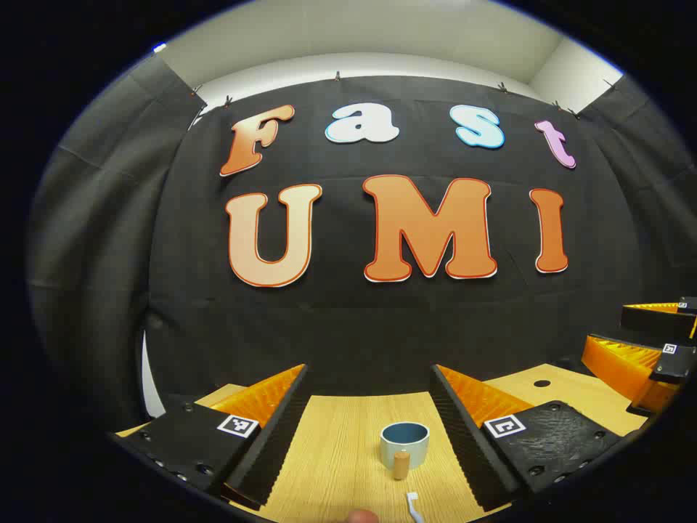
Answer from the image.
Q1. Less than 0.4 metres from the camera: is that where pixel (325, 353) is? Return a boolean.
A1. False

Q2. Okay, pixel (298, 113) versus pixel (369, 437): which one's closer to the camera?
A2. pixel (369, 437)

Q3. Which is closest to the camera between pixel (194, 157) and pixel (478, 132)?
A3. pixel (478, 132)

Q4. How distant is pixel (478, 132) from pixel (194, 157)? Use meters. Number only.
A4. 1.160

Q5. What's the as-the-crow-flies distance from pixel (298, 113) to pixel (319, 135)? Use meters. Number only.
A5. 0.183

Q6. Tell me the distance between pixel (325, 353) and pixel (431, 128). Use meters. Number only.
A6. 0.929

